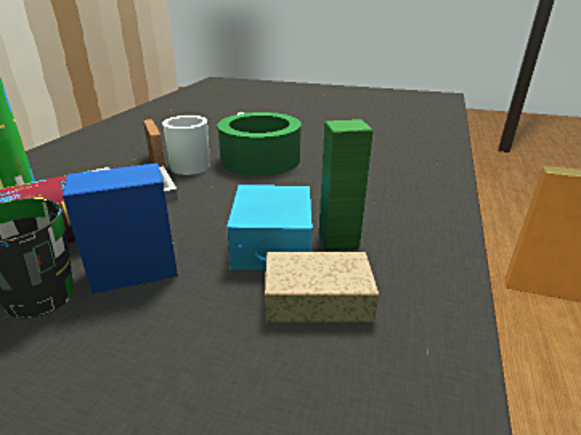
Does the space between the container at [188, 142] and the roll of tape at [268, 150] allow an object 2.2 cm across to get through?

no

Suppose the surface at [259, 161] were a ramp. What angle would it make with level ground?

90°

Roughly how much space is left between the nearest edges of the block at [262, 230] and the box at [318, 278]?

0.9 cm

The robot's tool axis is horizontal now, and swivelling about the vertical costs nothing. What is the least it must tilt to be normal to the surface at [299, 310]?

0°

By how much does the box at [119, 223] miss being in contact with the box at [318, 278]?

7.1 cm

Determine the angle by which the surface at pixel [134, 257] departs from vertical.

0°

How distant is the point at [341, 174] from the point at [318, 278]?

8.8 cm

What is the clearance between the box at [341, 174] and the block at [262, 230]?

0.9 cm

